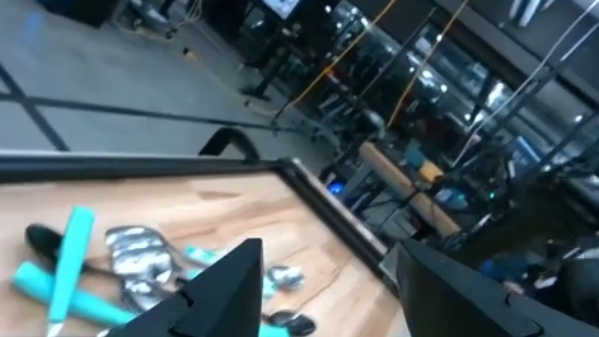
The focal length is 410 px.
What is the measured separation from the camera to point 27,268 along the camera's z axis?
0.949 feet

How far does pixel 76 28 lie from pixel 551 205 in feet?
11.017

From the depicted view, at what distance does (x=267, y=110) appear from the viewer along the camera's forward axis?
488.7 centimetres

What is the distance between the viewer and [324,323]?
52.5cm

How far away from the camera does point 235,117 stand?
3907mm

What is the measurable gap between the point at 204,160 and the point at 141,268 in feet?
0.925

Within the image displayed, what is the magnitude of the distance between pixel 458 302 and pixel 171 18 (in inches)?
204.04

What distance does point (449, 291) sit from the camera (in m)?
0.076

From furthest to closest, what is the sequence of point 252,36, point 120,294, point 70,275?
point 252,36
point 120,294
point 70,275

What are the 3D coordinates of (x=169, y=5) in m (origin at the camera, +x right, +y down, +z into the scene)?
(-1.471, -1.839, 4.701)

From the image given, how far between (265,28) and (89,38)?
270.1 centimetres

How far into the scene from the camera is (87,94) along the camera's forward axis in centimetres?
238.6

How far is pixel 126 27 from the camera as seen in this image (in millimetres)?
3767

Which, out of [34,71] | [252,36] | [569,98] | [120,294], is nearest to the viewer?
[120,294]

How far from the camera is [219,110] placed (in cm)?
375.0

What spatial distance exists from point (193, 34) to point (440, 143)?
331.8cm

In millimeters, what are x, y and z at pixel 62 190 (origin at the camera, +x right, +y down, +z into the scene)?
(-231, 21, 396)

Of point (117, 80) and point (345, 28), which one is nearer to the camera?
point (117, 80)

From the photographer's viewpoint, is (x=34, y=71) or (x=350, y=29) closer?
(x=34, y=71)

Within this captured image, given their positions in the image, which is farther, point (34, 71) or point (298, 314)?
point (34, 71)

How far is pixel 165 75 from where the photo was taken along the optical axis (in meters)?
3.492

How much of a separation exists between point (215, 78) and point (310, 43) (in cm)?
111.7

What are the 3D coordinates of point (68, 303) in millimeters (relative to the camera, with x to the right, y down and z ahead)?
(-165, 96, 285)
